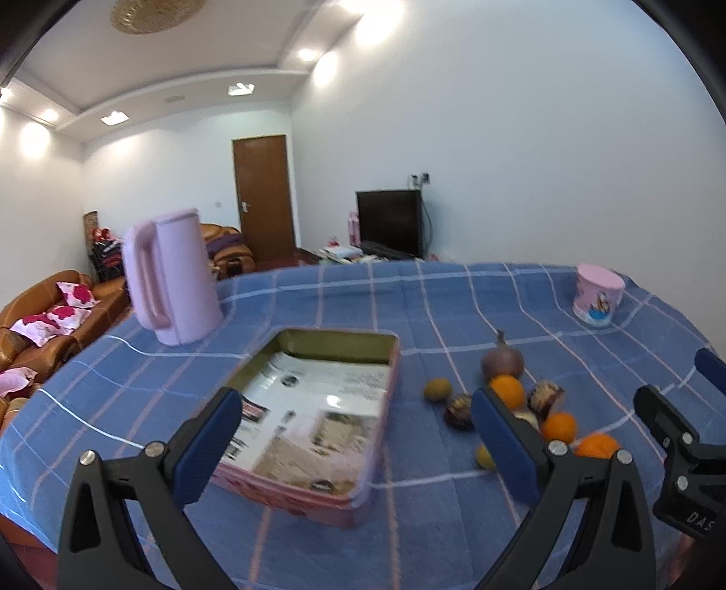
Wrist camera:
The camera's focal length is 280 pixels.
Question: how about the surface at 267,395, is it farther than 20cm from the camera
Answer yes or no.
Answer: yes

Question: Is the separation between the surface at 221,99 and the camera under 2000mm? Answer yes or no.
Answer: no

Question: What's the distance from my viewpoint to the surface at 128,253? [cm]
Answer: around 28.1cm

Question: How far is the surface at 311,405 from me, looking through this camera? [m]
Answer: around 0.268m

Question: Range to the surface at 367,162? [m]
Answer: around 2.161m

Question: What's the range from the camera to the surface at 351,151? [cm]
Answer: around 233.4cm

